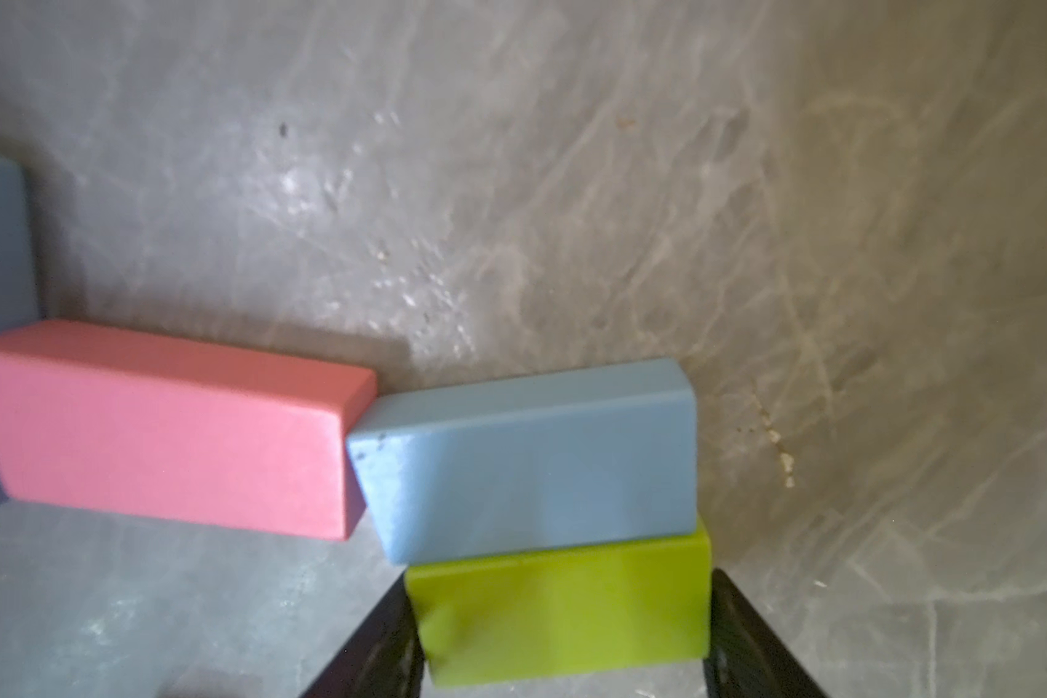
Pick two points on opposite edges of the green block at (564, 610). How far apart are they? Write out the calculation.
True size ≈ 5.9 cm
Edges: (419, 633), (710, 589)
Apparent size = √((710 − 419)² + (633 − 589)²) = 294 px
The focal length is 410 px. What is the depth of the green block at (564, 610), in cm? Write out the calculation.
Distance = focal length × true size / apparent size = 410 × 5.9 / 294 = 8.2 cm
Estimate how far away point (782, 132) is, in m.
0.07
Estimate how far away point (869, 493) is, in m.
0.10
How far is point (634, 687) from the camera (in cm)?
12.0
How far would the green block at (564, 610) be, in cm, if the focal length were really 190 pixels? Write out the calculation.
Distance = focal length × true size / apparent size = 190 × 5.9 / 294 = 3.8 cm
